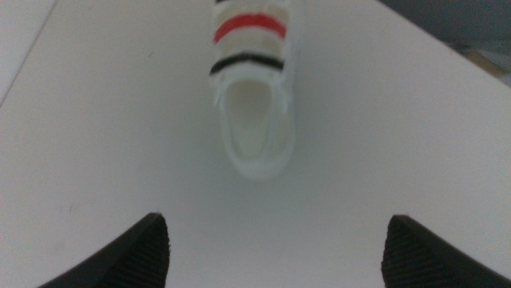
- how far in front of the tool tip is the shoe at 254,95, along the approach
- 0.136 metres
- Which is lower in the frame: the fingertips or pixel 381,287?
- pixel 381,287
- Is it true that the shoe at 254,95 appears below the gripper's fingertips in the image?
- no
